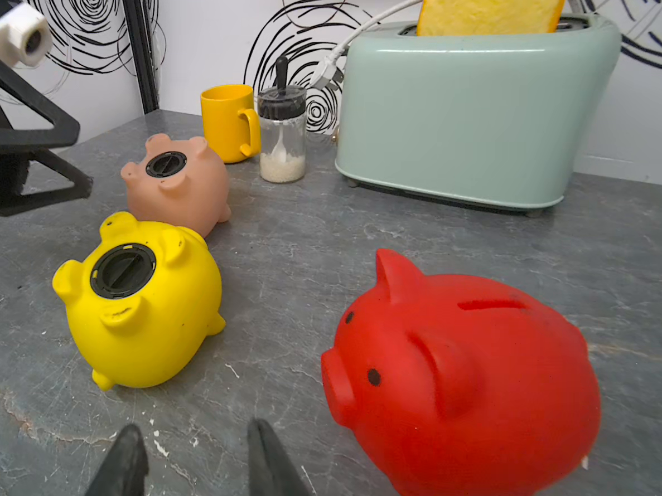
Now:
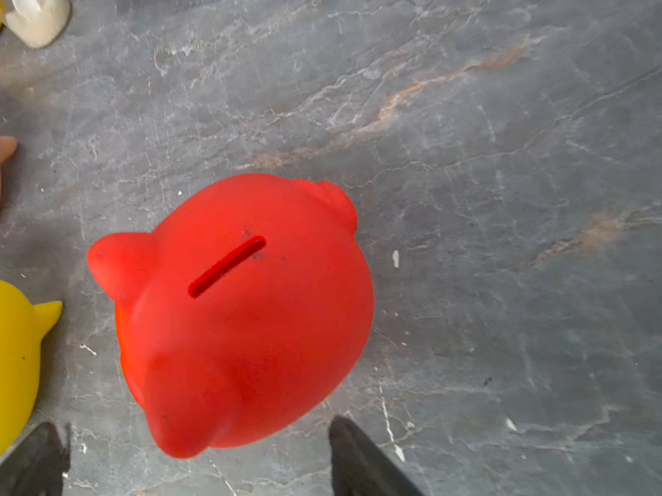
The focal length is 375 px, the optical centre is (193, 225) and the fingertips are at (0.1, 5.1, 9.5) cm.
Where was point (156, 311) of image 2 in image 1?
[417, 306]
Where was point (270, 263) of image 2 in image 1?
[531, 321]
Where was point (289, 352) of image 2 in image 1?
[524, 405]
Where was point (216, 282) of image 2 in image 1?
[485, 309]
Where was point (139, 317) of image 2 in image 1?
[397, 305]
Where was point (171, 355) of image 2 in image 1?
[430, 337]
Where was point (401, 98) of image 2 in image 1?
[598, 349]
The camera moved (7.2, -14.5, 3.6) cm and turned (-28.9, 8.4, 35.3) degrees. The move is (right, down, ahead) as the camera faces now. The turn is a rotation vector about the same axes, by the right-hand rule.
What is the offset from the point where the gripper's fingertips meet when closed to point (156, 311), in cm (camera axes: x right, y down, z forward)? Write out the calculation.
Match in image 1: (417, 306)
Lens distortion: small
With the camera's turn undone = (417, 306) rotated by (28.9, -8.4, -35.3) degrees = (316, -11)
Disparity in y = -11 - 311 = -322 px
Pixels from centre = -11 - 225 = -236 px
Depth = (focal length * move down - pixels from centre * move ahead) / disparity = (375 * (-14.5) - (-236) * 3.6) / (-322) = (-5437.5 - (-849.6)) / (-322) = -4587.9 / (-322) = 14.2 cm
Right of the camera ~ -1.4 cm
Down from the camera ~ 3.0 cm
Offset = (right, down, depth) - fingertips = (-1.4, 3.0, 14.2) - (0.1, 5.1, 9.5) = (-1.5, -2.1, 4.7) cm
If I closed now, would that point be between the fingertips? no
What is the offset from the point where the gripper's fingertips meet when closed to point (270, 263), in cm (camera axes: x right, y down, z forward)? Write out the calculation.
Match in image 1: (531, 321)
Lens distortion: small
With the camera's turn undone = (531, 321) rotated by (28.9, -8.4, -35.3) degrees = (416, -64)
Disparity in y = -64 - 263 = -327 px
Pixels from centre = -64 - 225 = -289 px
Depth = (focal length * move down - pixels from centre * move ahead) / disparity = (375 * (-14.5) - (-289) * 3.6) / (-327) = (-5437.5 - (-1040.4)) / (-327) = -4397.1 / (-327) = 13.4 cm
Right of the camera = (x - centre x) * depth / focal length = (270 - 193) * 13.4 / 375 = 2.8 cm
Down from the camera = (y - centre y) * depth / focal length = (263 - 225) * 13.4 / 375 = 1.4 cm
Offset = (right, down, depth) - fingertips = (2.8, 1.4, 13.4) - (0.1, 5.1, 9.5) = (2.7, -3.7, 3.9) cm
If I closed now, would that point be between the fingertips? no
